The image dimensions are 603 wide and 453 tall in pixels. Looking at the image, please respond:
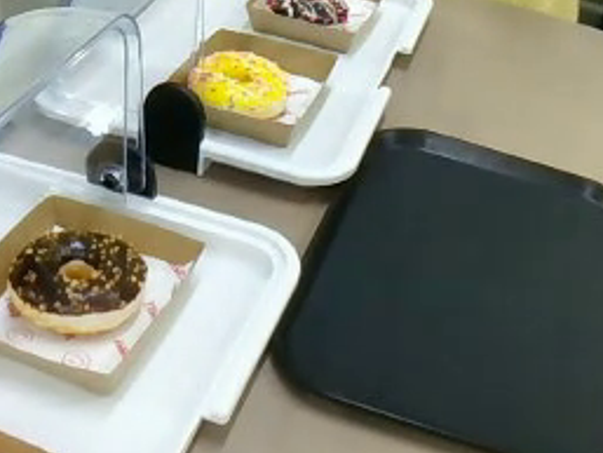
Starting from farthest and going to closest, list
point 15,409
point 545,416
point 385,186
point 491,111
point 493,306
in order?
point 491,111 > point 385,186 > point 493,306 > point 545,416 > point 15,409

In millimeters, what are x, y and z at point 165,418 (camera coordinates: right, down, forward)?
(-83, 119, 510)

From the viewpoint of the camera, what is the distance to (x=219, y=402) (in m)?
0.499

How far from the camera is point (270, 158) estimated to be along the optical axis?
2.303 feet

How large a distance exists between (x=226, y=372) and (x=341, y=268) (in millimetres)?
159

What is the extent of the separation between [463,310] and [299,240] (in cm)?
13.9

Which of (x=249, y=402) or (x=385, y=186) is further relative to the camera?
(x=385, y=186)

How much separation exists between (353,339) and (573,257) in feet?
0.749

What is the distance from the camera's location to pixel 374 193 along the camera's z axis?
2.377 ft

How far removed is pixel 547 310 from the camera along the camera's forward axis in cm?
64.0

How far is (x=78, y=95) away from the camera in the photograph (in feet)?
2.122

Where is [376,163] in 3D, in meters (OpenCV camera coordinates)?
(0.068, -0.057, 0.762)

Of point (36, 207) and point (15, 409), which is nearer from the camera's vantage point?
point (15, 409)

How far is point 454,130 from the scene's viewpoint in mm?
831

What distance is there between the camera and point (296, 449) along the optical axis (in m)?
0.512

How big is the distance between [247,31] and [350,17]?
160 mm

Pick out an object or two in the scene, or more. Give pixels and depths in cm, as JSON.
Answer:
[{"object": "chocolate donut", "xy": [83, 275], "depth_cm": 56.5}]

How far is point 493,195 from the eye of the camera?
29.44 inches
